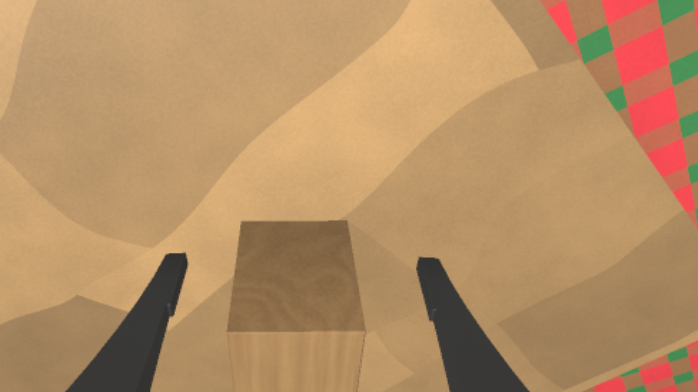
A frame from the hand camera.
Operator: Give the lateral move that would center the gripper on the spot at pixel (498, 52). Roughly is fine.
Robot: right: 2 inches
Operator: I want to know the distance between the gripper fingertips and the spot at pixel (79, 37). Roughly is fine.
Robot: 3 inches
